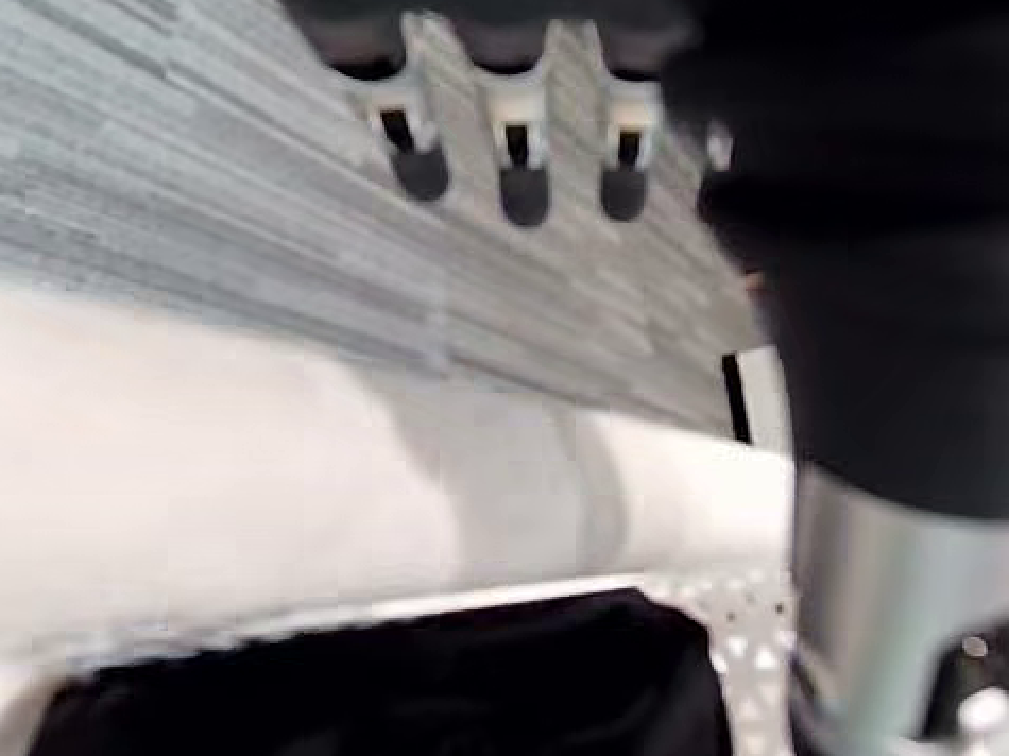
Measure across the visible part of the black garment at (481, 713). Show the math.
Physical size ≈ 9.7 cm
Edges: (47, 713), (723, 713)
Size in the image = 723 − 47 = 676 px
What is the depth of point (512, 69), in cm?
11.9
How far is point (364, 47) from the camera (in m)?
0.108
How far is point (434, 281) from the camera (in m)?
0.850
